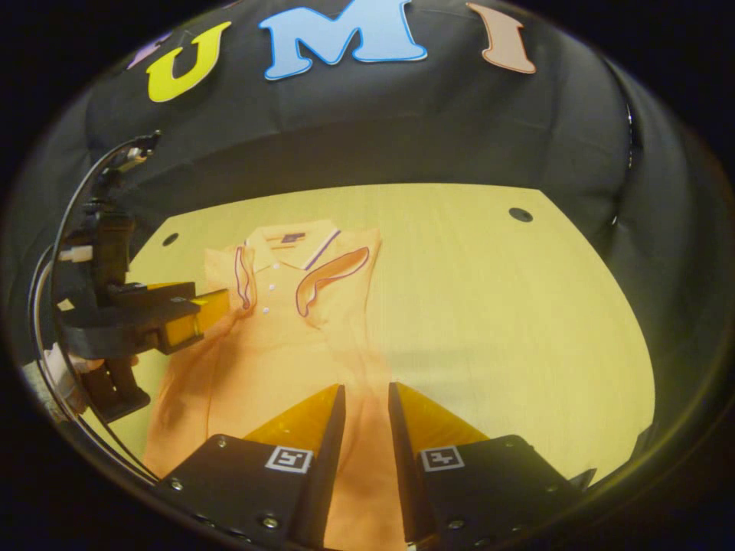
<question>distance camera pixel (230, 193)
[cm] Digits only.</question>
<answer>58.4</answer>
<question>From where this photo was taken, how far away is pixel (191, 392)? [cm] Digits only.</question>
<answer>20.5</answer>
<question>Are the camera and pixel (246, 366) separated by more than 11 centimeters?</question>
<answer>Yes.</answer>
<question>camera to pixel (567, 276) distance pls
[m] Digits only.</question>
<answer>0.295</answer>
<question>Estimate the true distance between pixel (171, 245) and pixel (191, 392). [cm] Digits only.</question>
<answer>48.1</answer>
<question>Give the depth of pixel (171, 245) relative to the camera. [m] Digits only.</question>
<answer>0.483</answer>
